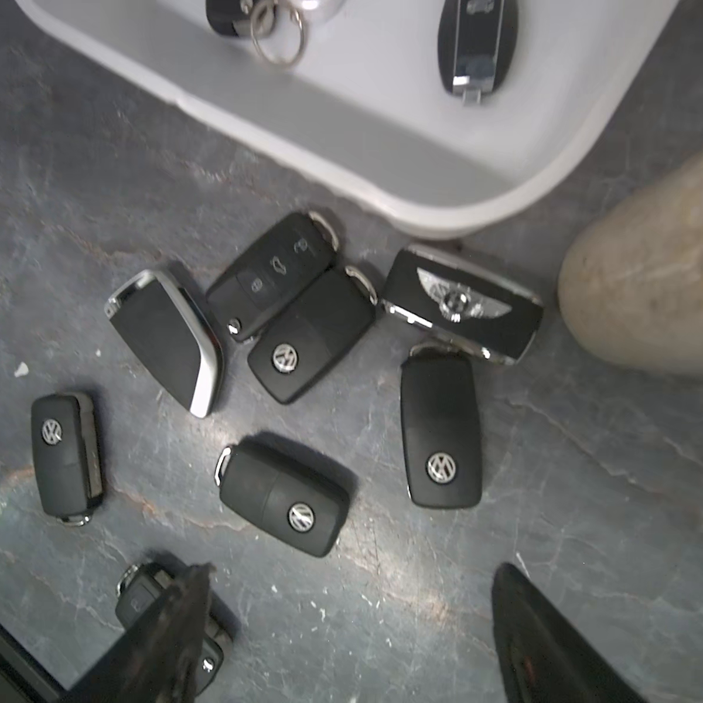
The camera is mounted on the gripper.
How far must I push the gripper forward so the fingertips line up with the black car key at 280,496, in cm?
Still 7.5 cm.

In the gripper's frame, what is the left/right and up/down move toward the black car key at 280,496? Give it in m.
Go 0.034 m left and 0.053 m down.

